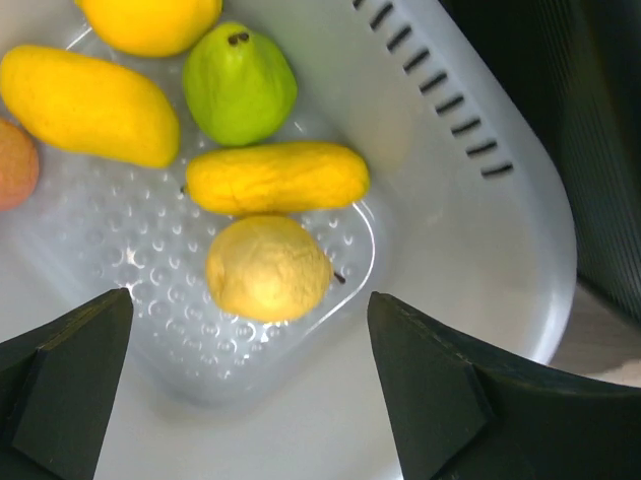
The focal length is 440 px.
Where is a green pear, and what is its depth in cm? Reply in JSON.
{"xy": [239, 83], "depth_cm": 23.9}
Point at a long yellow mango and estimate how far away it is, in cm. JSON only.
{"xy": [87, 104], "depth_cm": 26.3}
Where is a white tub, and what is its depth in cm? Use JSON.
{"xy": [475, 233], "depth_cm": 22.0}
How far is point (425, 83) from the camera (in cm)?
18.9
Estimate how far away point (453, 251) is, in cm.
24.6
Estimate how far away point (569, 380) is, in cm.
7.3
